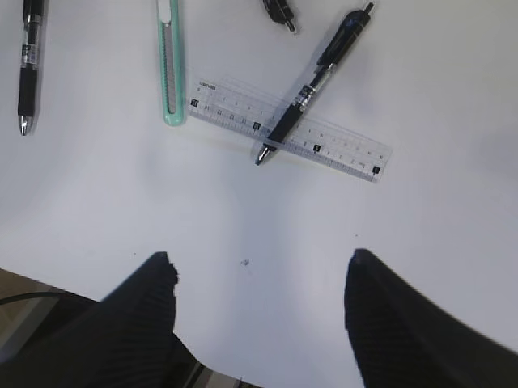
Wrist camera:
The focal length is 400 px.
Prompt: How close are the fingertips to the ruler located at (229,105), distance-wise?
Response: Approx. 199 mm.

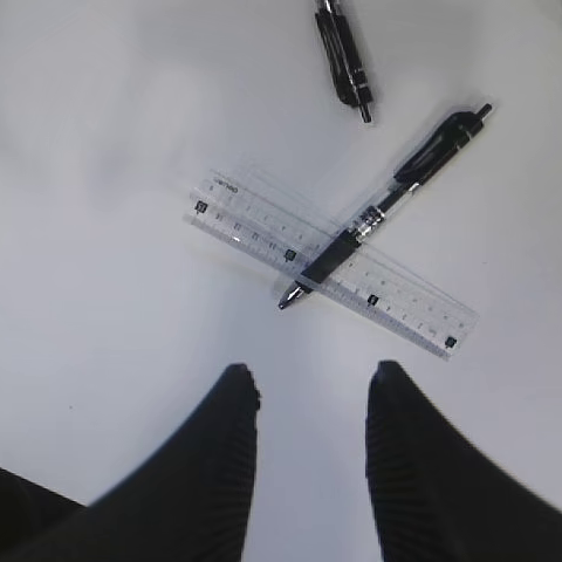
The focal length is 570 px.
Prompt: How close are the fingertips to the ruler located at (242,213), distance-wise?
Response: Approx. 174 mm.

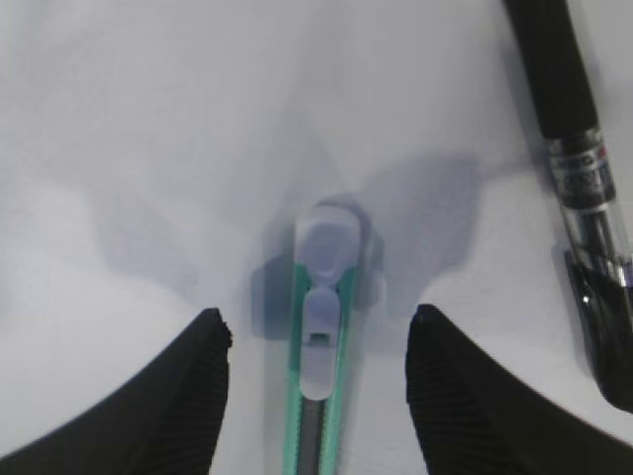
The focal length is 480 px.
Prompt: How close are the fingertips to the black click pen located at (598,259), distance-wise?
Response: Approx. 71 mm.

